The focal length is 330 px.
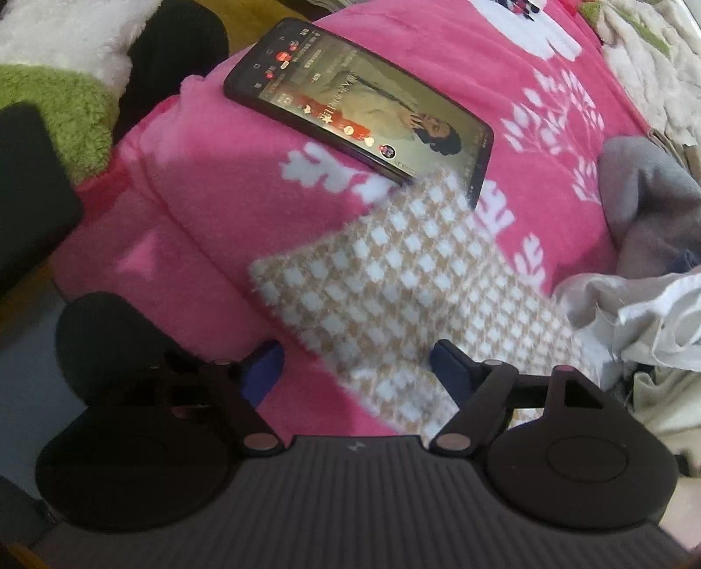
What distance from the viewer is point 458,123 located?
0.201m

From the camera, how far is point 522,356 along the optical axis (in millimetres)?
184

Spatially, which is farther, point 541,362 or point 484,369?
point 541,362

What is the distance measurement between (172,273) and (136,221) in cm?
3.8

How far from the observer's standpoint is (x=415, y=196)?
18.0 centimetres

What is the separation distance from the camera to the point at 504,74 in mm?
240

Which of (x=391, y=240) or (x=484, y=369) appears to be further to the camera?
(x=391, y=240)

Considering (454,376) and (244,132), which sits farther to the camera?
(244,132)

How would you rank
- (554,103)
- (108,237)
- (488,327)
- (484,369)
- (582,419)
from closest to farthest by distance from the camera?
(582,419) → (484,369) → (108,237) → (488,327) → (554,103)

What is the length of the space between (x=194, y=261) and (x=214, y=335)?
4.0cm

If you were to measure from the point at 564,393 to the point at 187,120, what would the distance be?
0.216 m

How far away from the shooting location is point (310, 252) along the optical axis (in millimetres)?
159

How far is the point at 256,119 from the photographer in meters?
0.170

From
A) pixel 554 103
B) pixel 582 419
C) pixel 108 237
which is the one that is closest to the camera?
pixel 582 419

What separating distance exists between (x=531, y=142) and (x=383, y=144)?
151 millimetres

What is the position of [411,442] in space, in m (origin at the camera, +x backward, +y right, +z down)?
(-0.060, 0.011, 0.034)

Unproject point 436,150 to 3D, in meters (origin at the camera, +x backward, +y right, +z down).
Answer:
(-0.193, 0.050, -0.080)

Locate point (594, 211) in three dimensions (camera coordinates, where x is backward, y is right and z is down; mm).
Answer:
(-253, 231, -63)

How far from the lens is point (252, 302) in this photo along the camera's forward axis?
163 mm

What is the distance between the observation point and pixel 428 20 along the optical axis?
0.224 m

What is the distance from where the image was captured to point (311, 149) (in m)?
0.178

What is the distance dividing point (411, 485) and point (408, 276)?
5.15 inches

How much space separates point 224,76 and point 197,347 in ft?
0.538
